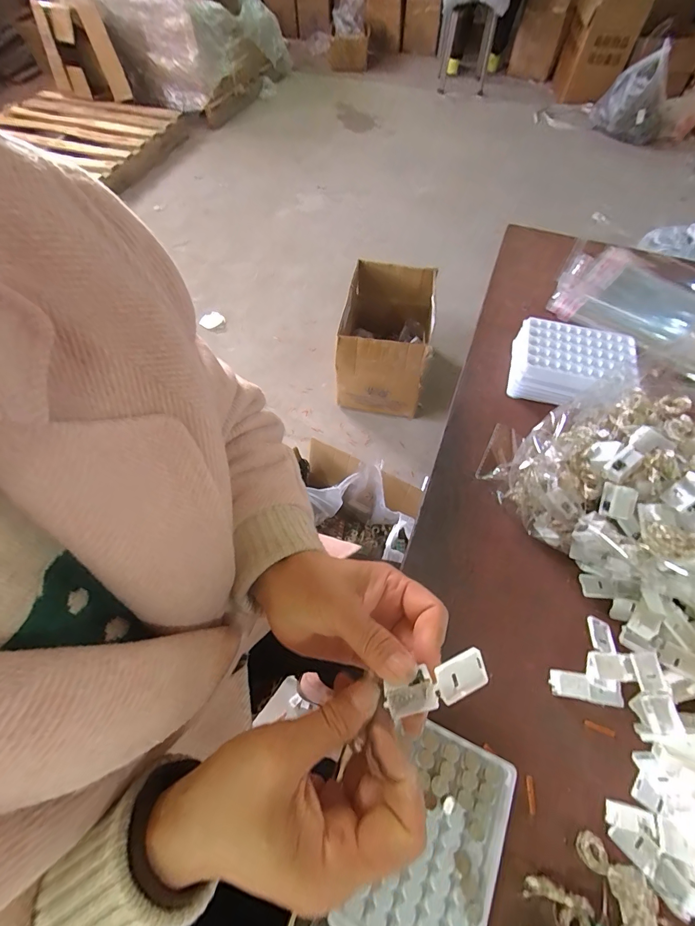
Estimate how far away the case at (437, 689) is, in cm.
20.5
